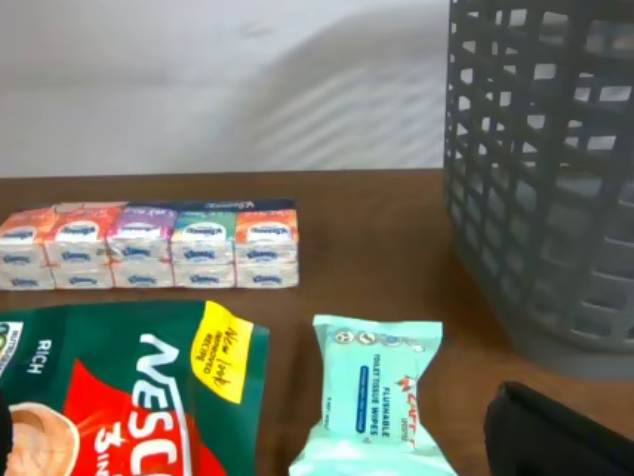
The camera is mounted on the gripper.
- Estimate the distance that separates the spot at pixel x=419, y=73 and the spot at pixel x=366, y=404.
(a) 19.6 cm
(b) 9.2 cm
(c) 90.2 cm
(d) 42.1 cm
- (d)
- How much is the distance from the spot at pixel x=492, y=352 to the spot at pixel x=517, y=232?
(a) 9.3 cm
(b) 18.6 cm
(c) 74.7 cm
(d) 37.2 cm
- (a)
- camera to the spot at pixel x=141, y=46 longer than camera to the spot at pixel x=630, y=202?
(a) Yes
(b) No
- (a)
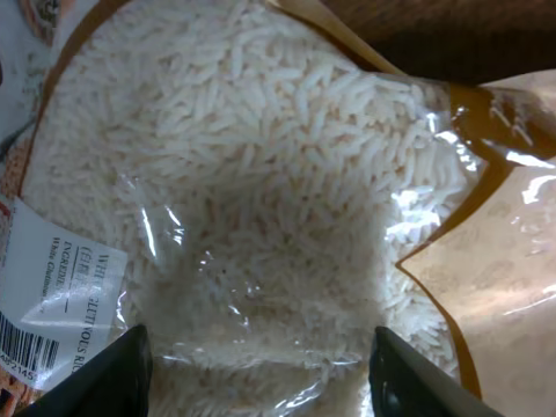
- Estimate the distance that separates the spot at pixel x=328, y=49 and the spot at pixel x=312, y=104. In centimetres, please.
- 1.3 cm
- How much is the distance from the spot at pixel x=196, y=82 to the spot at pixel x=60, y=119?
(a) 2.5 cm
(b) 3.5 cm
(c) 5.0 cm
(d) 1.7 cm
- (b)
